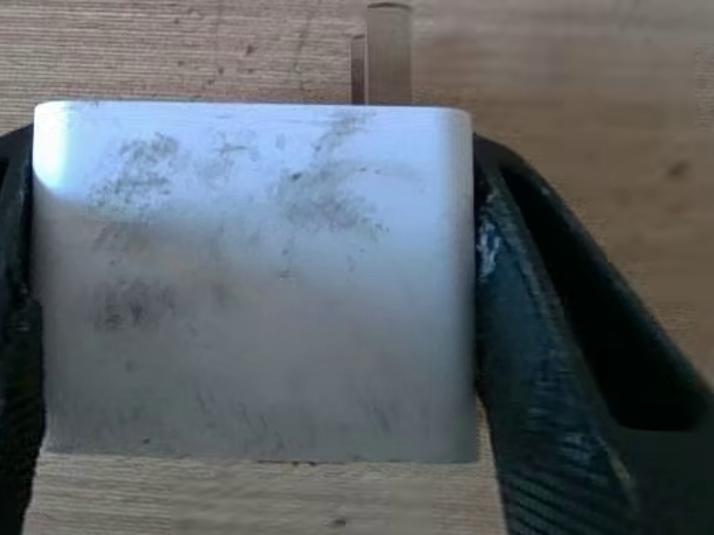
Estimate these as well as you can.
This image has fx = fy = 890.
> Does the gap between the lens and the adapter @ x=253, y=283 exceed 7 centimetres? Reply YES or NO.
YES
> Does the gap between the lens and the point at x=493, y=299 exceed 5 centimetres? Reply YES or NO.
YES
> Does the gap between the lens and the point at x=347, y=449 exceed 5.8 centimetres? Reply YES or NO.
YES
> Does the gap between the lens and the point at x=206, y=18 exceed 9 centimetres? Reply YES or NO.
YES
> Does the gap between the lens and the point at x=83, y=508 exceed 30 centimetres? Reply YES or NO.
NO
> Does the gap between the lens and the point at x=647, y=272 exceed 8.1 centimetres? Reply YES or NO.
YES
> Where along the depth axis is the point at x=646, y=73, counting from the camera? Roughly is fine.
16 centimetres
